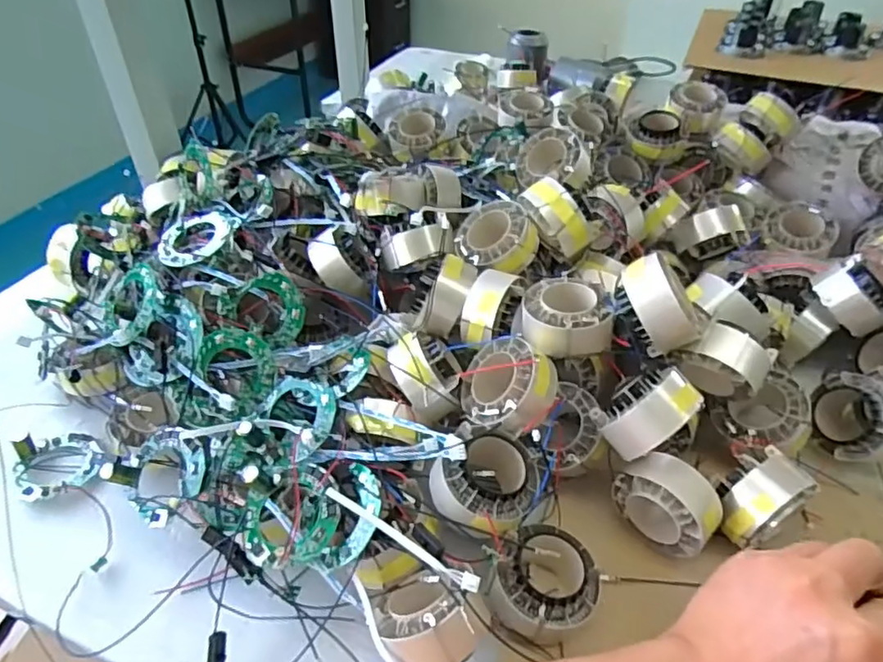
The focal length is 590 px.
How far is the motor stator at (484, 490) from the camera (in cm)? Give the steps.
Opposite edges: (427, 484), (540, 484)
True size ≈ 7.4 cm
Size in the image = 540 - 427 = 113 px
Distance = focal length × true size / size in the image = 590 × 7.4 / 113 = 38.6 cm
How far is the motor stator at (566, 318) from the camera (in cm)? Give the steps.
Opposite edges: (521, 317), (613, 317)
True size ≈ 6.9 cm
Size in the image = 613 - 521 = 92 px
Distance = focal length × true size / size in the image = 590 × 6.9 / 92 = 44.2 cm
